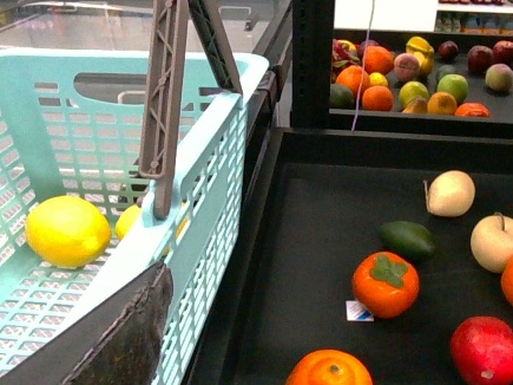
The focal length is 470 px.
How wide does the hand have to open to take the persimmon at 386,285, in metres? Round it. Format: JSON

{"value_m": 0.08}

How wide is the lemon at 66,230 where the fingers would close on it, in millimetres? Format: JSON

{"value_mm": 73}

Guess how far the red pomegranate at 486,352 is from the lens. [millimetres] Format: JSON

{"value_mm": 507}

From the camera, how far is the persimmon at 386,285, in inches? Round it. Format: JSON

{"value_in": 24}

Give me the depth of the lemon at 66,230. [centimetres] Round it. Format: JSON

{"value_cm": 44}

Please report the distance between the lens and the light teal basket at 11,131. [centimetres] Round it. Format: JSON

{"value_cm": 47}

